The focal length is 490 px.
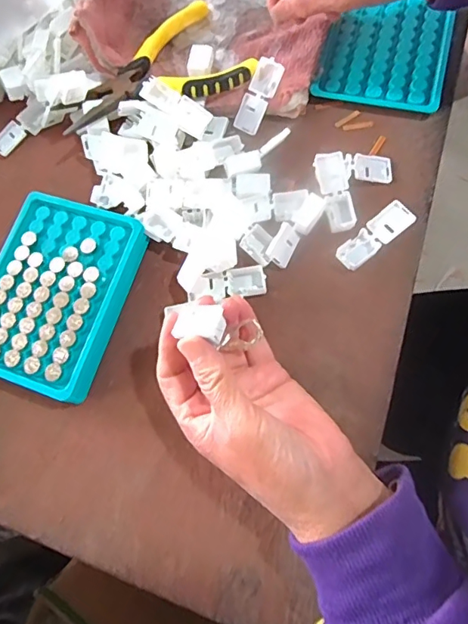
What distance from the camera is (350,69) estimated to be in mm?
375

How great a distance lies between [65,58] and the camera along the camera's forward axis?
15.24 inches

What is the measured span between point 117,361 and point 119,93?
0.672 ft

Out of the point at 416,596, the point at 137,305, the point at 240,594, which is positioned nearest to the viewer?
the point at 416,596

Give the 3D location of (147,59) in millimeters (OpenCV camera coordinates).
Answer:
(-70, -203, 371)

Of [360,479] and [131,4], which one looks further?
[131,4]

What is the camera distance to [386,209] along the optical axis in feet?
1.108

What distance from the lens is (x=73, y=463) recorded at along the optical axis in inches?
13.24

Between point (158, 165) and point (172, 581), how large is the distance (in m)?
0.274

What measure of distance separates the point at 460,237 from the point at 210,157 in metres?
0.893

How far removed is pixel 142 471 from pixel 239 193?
0.202 meters

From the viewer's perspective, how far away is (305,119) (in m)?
0.371

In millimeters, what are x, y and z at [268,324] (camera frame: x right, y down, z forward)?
(23, 7, 340)

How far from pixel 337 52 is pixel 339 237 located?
16.2 cm

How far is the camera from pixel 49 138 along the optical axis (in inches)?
15.64

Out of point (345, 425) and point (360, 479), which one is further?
point (345, 425)

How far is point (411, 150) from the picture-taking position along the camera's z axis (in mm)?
357

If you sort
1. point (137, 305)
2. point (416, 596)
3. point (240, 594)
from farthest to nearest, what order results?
point (137, 305), point (240, 594), point (416, 596)

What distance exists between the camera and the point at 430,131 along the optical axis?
1.184 ft

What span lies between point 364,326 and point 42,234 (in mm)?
239

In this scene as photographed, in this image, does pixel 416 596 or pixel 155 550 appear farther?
pixel 155 550

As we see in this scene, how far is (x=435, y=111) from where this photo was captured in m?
0.357

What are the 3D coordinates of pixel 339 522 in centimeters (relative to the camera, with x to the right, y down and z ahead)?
(5.3, 10.4, 26.3)
